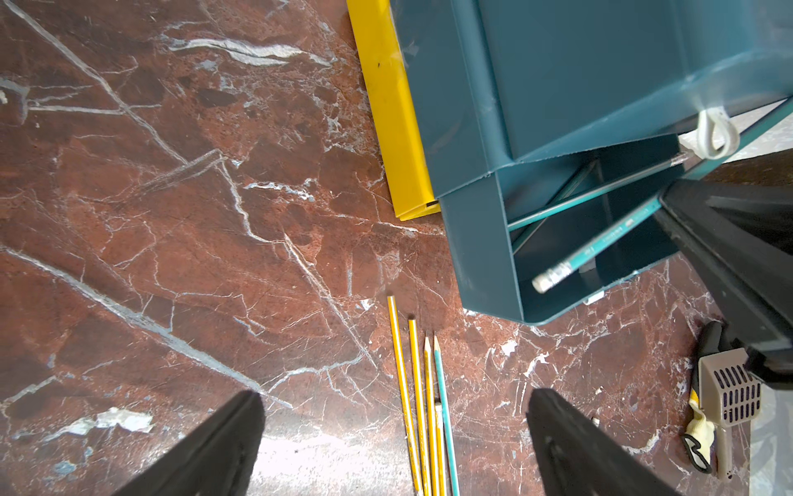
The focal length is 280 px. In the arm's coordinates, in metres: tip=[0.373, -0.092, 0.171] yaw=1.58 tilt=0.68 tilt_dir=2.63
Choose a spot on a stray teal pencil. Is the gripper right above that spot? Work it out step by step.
Stray teal pencil: at (442, 387)
Going straight down, the gripper lands at: (326, 329)
Error right in the picture ≈ 0.114 m
Error up in the picture ≈ -0.060 m
Picture right, in the arm's axes = (cos(yaw), sin(yaw)) = (cos(1.58), sin(1.58)) = (-0.009, 1.000)
Picture up, in the arm's axes = (-sin(yaw), cos(yaw)) = (-1.000, -0.009)
Move = error right × picture right + error up × picture up = 0.114 × (-0.009, 1.000) + (-0.060) × (-1.000, -0.009) = (0.059, 0.115) m
Target = tip + move = (0.373, -0.092) + (0.059, 0.115) = (0.432, 0.023) m
Distance to move = √(0.059² + 0.115²) = 0.129 m
Lined up (within 0.02 m)? 0.129 ≥ 0.02, so no
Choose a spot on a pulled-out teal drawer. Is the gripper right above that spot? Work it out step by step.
Pulled-out teal drawer: at (484, 240)
Going straight down, the gripper lands at: (326, 329)
Error right in the picture ≈ 0.074 m
Error up in the picture ≈ 0.061 m
Picture right, in the arm's axes = (cos(yaw), sin(yaw)) = (cos(1.58), sin(1.58)) = (-0.009, 1.000)
Picture up, in the arm's axes = (-sin(yaw), cos(yaw)) = (-1.000, -0.009)
Move = error right × picture right + error up × picture up = 0.074 × (-0.009, 1.000) + 0.061 × (-1.000, -0.009) = (-0.062, 0.073) m
Target = tip + move = (0.373, -0.092) + (-0.062, 0.073) = (0.311, -0.019) m
Distance to move = √((-0.062)² + 0.073²) = 0.096 m
Lined up (within 0.02 m)? 0.096 ≥ 0.02, so no
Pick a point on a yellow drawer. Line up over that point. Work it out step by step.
Yellow drawer: at (395, 128)
Going straight down, the gripper lands at: (326, 329)
Error right in the picture ≈ 0.042 m
Error up in the picture ≈ 0.152 m
Picture right, in the arm's axes = (cos(yaw), sin(yaw)) = (cos(1.58), sin(1.58)) = (-0.009, 1.000)
Picture up, in the arm's axes = (-sin(yaw), cos(yaw)) = (-1.000, -0.009)
Move = error right × picture right + error up × picture up = 0.042 × (-0.009, 1.000) + 0.152 × (-1.000, -0.009) = (-0.152, 0.041) m
Target = tip + move = (0.373, -0.092) + (-0.152, 0.041) = (0.221, -0.051) m
Distance to move = √((-0.152)² + 0.041²) = 0.157 m
Lined up before moving (within 0.02 m)? 0.157 ≥ 0.02, so no
